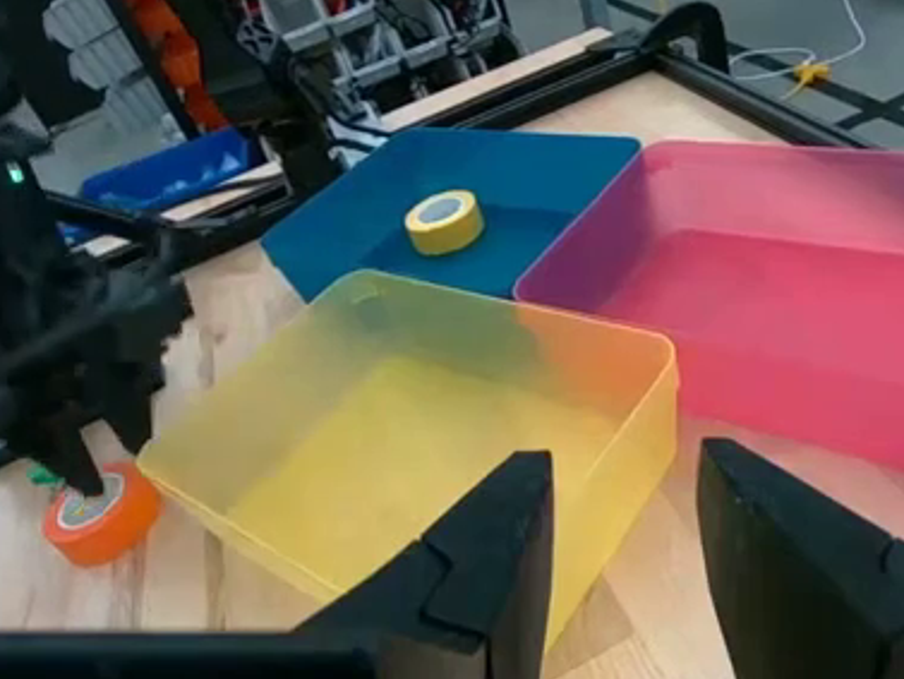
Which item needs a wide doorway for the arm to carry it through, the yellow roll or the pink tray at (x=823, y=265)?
The pink tray
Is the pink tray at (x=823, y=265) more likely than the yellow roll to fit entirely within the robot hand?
No
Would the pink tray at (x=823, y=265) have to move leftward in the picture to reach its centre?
Yes
